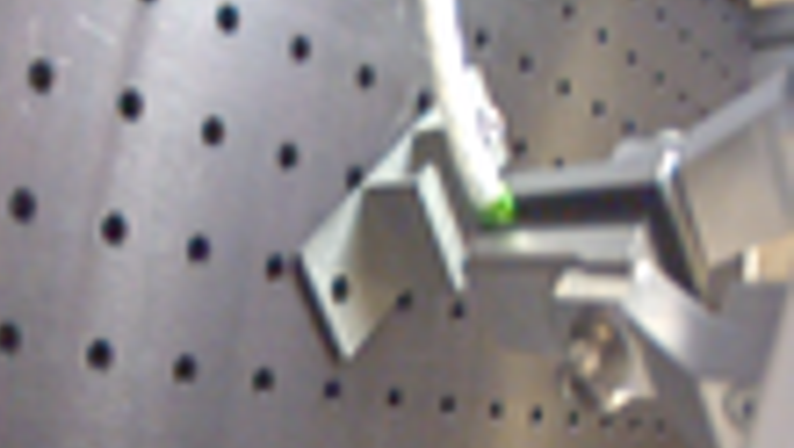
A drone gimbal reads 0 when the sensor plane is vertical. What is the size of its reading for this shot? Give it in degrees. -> 50
